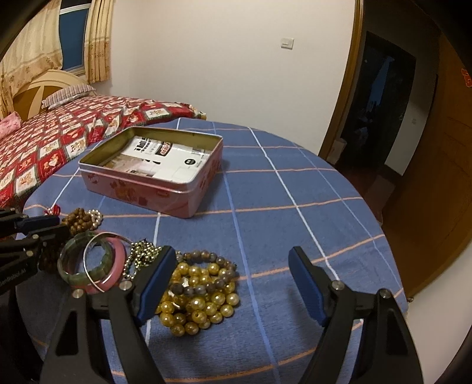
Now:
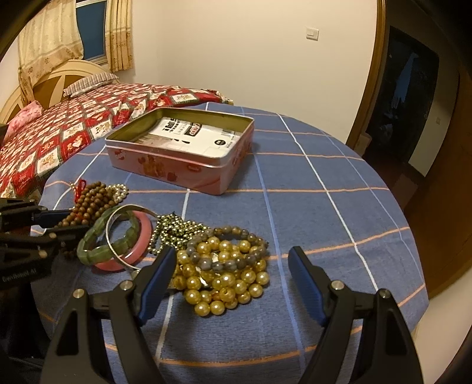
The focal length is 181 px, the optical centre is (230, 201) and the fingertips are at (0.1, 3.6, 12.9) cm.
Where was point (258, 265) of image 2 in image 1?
[227, 288]
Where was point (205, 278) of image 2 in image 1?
[177, 302]
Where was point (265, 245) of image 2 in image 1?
[233, 268]
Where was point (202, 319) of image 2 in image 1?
[178, 340]
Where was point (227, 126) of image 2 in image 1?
[198, 144]
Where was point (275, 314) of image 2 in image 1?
[247, 332]
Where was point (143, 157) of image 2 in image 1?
[115, 182]
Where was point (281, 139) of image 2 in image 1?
[251, 154]
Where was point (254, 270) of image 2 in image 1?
[224, 292]
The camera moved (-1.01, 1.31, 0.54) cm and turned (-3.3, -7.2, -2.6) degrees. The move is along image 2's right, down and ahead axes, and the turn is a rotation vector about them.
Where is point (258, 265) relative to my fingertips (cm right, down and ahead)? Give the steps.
Same point in image 1: (227, 288)
Lens distortion: too large to triangulate
Estimated depth: about 13.2 cm
Right of the camera: about 2.1 cm
Down from the camera: about 5.0 cm
From the fingertips = (right, down, depth) - fingertips = (2.1, 5.0, 13.2) - (0.1, 3.6, 12.9) = (2.0, 1.4, 0.3) cm
Between the fingers? maybe
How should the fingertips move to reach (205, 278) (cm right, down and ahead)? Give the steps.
Same point in image 1: (177, 302)
Lens distortion: too large to triangulate
Estimated depth: about 12.0 cm
Right of the camera: about -1.8 cm
Down from the camera: about 5.5 cm
From the fingertips = (right, down, depth) - fingertips = (-1.8, 5.5, 12.0) - (0.1, 3.6, 12.9) = (-1.9, 1.9, -0.9) cm
Between the fingers? maybe
